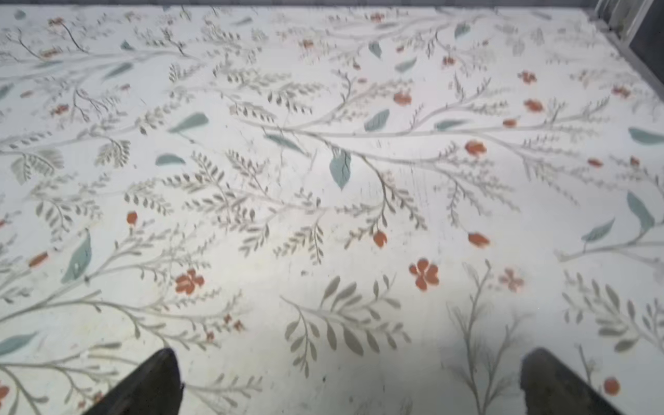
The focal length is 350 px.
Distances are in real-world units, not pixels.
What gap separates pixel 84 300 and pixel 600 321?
0.265 m

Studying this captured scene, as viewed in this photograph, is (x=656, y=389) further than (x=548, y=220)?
No

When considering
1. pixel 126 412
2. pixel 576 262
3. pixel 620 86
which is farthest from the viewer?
pixel 620 86

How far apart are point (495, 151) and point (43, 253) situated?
0.293 metres

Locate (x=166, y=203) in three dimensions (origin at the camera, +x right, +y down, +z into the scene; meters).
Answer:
(-0.106, -0.004, 0.234)

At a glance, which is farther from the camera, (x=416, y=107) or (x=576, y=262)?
(x=416, y=107)

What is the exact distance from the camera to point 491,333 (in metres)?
0.173

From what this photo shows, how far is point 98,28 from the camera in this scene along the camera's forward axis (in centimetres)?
38.6

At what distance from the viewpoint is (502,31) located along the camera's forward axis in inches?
13.46

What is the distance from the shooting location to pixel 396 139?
0.840 ft

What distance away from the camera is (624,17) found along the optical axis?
37.3 cm

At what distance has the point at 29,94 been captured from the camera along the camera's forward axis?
31.7 centimetres

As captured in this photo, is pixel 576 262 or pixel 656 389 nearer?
pixel 656 389

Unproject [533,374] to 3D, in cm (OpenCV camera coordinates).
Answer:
(5.1, 3.9, 9.0)

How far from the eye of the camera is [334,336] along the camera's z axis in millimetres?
178

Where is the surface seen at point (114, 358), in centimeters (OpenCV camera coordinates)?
(-10.3, 6.6, 18.0)

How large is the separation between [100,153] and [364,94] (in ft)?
0.678

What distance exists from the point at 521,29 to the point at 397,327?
33.2 cm

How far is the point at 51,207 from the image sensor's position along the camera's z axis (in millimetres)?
238

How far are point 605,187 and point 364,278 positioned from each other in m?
0.170

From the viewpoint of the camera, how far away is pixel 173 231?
22.1 centimetres

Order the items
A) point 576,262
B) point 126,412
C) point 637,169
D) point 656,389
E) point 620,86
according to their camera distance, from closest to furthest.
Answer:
1. point 126,412
2. point 656,389
3. point 576,262
4. point 637,169
5. point 620,86

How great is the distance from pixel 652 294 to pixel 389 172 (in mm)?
155
